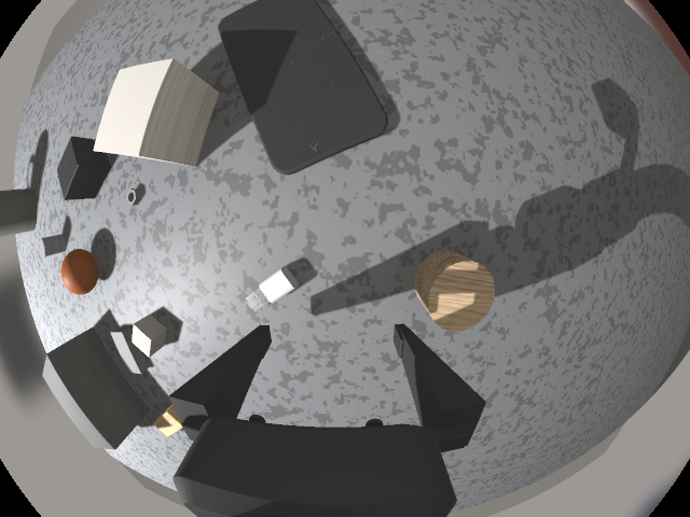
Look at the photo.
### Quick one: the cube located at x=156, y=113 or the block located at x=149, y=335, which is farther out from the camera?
the block

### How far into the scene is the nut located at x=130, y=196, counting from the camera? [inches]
~5.9 inches

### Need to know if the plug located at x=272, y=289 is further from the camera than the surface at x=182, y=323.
no

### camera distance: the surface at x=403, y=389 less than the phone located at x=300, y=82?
no

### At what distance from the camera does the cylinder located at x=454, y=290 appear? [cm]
~12.4 centimetres

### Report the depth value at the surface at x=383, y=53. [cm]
~12.7 centimetres

